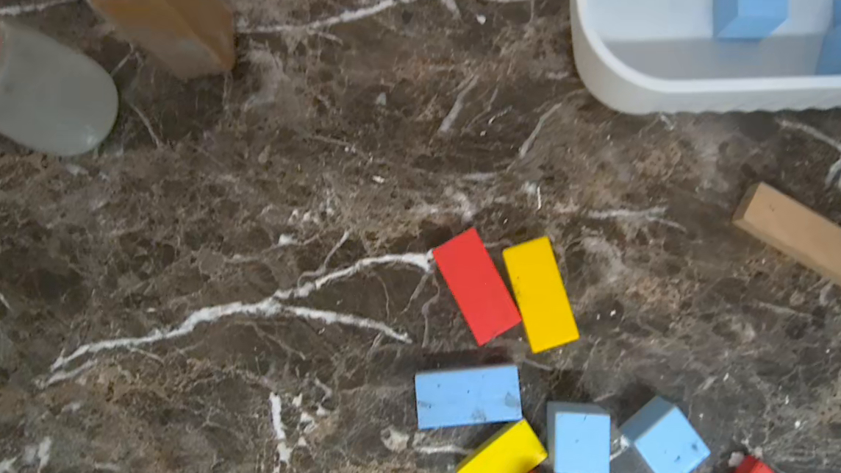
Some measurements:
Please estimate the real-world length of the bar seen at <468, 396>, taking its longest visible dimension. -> 5.9cm or so.
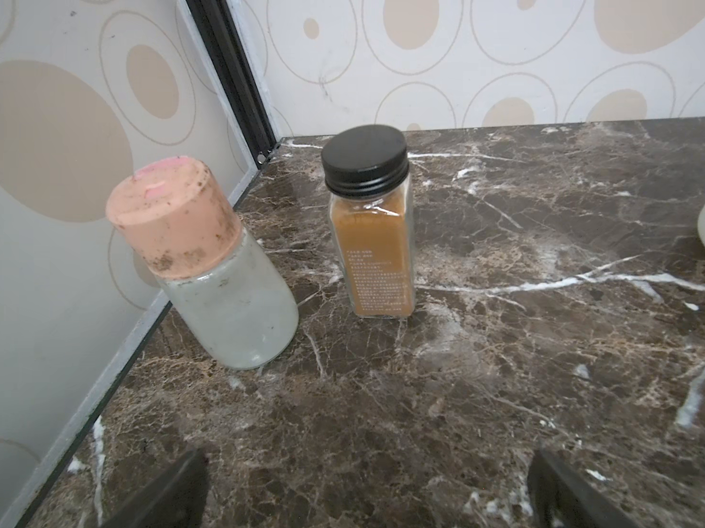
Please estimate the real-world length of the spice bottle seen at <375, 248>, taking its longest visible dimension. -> 10.7cm or so.
